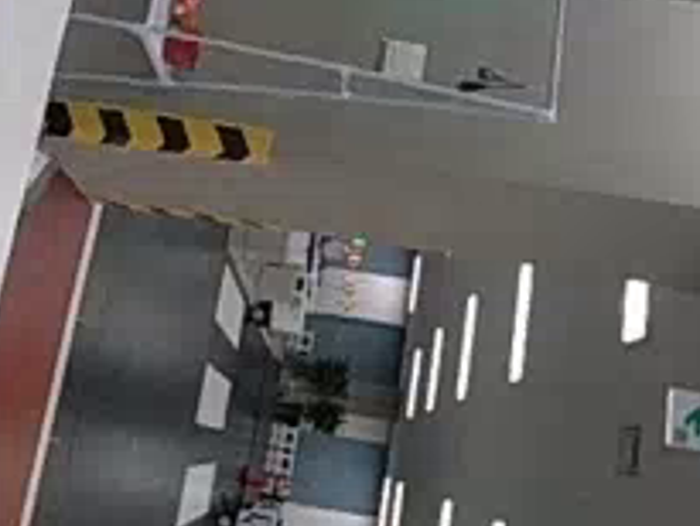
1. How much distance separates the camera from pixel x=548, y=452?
Looking through the camera, pixel x=548, y=452 is about 214.8 inches away.
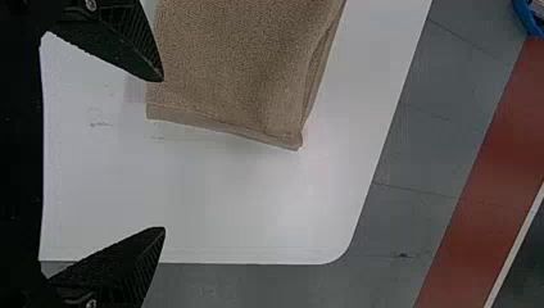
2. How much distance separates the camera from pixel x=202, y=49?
Looking through the camera, pixel x=202, y=49 is about 9.9 inches away.
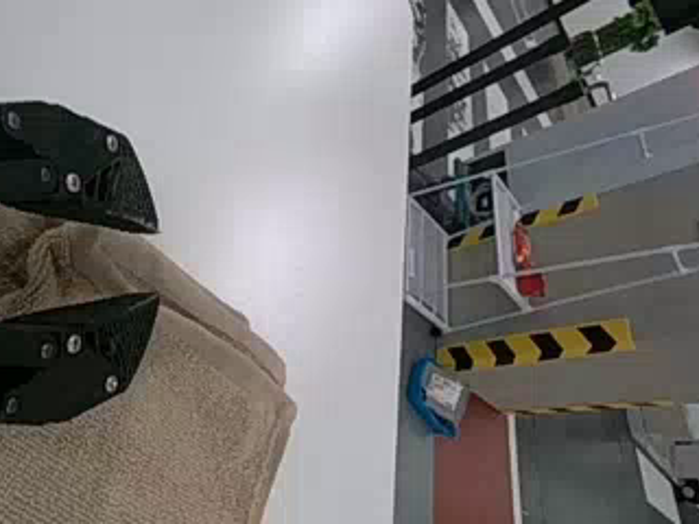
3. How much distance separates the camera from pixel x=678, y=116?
Looking through the camera, pixel x=678, y=116 is about 85.3 inches away.
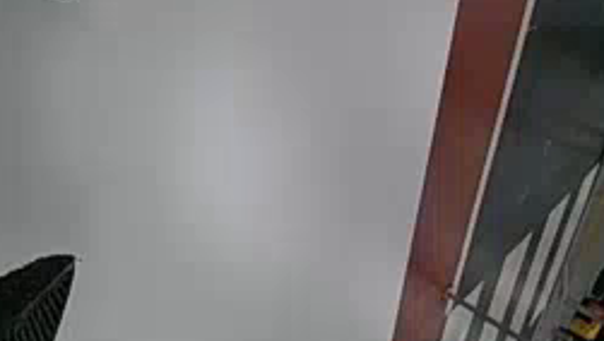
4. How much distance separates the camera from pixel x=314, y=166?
Looking through the camera, pixel x=314, y=166 is about 16.3 inches away.
